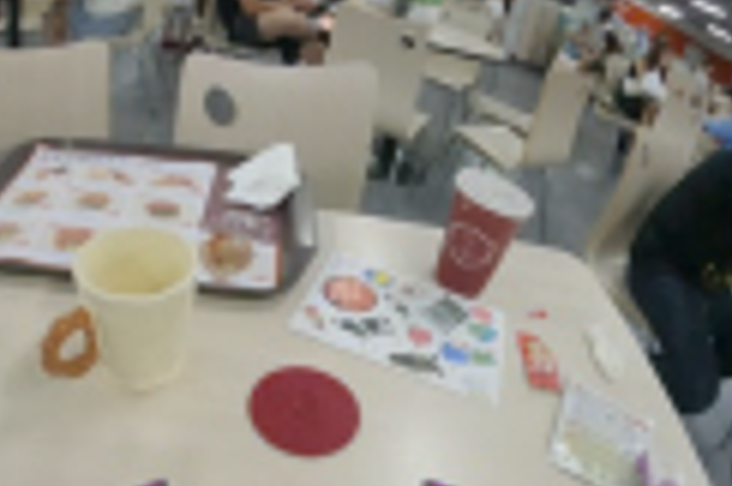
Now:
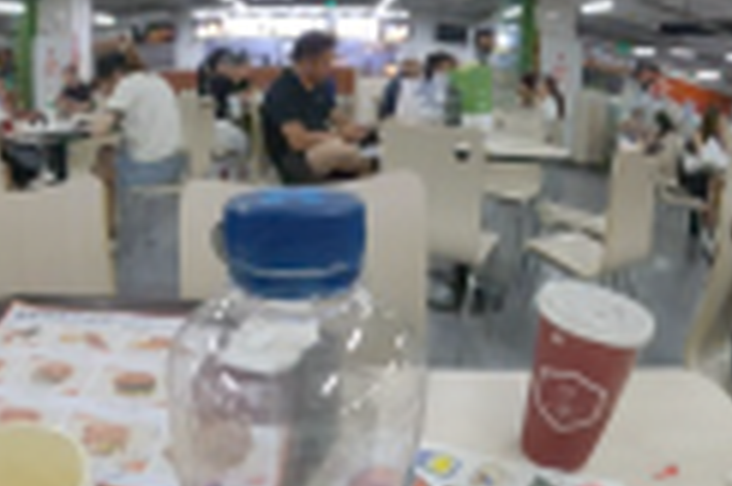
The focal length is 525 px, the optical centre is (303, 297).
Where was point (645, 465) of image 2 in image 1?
[522, 305]
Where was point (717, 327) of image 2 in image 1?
[616, 234]
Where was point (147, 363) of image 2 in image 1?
[169, 194]
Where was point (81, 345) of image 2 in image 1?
[109, 180]
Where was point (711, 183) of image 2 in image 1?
[645, 109]
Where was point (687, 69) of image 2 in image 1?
out of view
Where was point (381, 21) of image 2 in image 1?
out of view
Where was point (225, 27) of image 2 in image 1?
out of view
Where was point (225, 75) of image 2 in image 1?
out of view
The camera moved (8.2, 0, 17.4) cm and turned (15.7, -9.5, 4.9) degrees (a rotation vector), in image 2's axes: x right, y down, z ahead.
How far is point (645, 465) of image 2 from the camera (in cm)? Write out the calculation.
In image 1: (522, 305)
Lens distortion: too large to triangulate
Depth by eye ≈ 34.0 cm
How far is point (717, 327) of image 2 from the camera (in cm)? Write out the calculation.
In image 1: (616, 234)
Lens distortion: too large to triangulate
Depth by eye ≈ 101.5 cm
